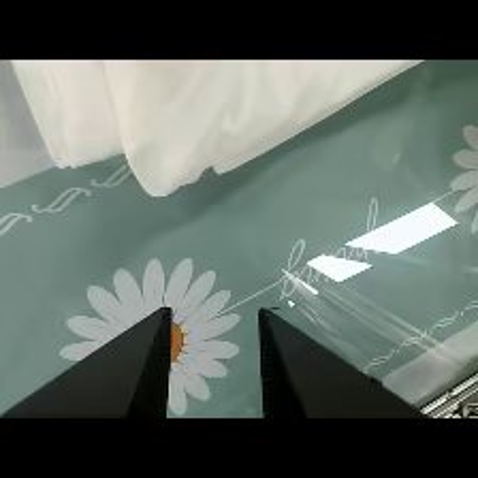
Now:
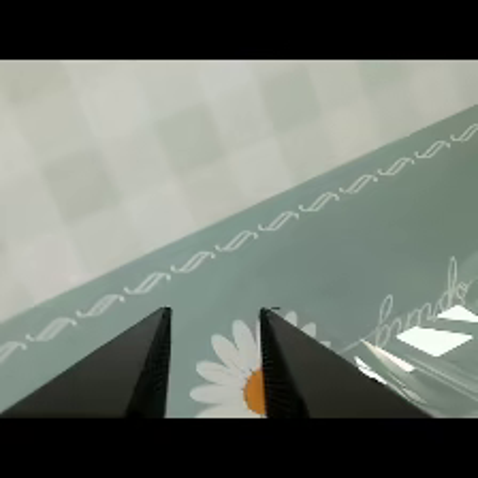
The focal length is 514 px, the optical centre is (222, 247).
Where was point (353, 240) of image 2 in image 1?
[263, 175]
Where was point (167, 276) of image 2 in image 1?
[28, 217]
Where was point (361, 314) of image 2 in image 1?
[269, 261]
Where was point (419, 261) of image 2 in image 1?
[337, 201]
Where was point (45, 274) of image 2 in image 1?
out of view
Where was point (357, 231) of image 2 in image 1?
[268, 165]
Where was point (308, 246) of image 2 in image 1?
[209, 182]
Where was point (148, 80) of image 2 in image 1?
out of view
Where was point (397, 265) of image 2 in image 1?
[313, 205]
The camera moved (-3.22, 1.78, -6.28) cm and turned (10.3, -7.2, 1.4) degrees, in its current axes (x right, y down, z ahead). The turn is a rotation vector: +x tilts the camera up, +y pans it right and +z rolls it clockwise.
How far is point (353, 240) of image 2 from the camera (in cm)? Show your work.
In image 1: (263, 175)
Lens distortion: small
With the camera's turn undone = (263, 175) rotated by (-10.3, 7.2, -1.4) degrees = (328, 266)
Disparity in y = 266 - 240 = 26 px
Pixels from centre = 266 - 247 = 19 px
Depth = (focal length * move down - pixels from centre * move ahead) / disparity = (514 * 1.78 - 19 * (-6.28)) / 26 = (914.92 - (-119.32)) / 26 = 1034.24 / 26 = 39.8 cm
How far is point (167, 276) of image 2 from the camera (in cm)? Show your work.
In image 1: (28, 217)
Lens distortion: small
With the camera's turn undone = (28, 217) rotated by (-10.3, 7.2, -1.4) degrees = (98, 313)
Disparity in x = 98 - 167 = -69 px
Pixels from centre = 98 - 222 = -124 px
Depth = (focal length * move right - pixels from centre * move ahead) / disparity = (514 * (-3.22) - (-124) * (-6.28)) / (-69) = (-1655.08 - 778.72) / (-69) = -2433.8 / (-69) = 35.3 cm
